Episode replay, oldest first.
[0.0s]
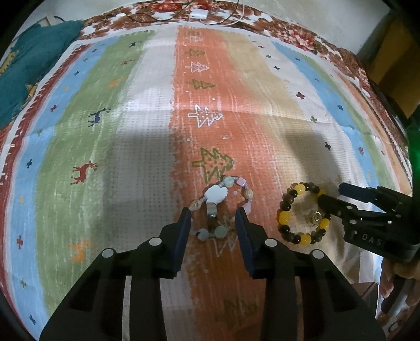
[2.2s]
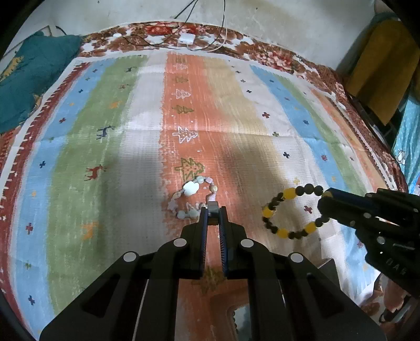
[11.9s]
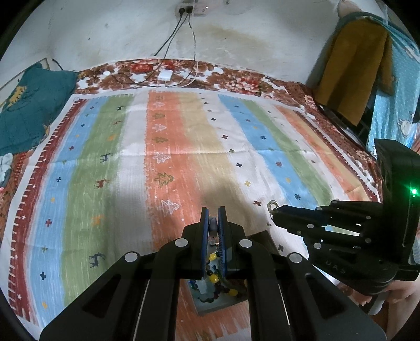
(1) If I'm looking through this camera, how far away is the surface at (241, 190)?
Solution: ~361 mm
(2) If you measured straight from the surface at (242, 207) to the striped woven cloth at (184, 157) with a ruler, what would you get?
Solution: ~183 mm
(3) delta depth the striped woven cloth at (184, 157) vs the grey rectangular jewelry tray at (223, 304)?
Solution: ~201 mm
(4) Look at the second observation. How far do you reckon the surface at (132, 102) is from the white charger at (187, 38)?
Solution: ~541 mm
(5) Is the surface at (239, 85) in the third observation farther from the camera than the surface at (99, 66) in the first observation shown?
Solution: yes
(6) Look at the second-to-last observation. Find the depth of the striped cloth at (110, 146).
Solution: ~213 mm
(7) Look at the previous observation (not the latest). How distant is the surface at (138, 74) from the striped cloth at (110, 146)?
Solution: ~252 mm
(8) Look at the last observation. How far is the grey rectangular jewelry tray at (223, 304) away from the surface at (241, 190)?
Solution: ~243 mm
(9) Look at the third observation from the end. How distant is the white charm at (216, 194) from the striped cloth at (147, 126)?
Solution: ~109 mm
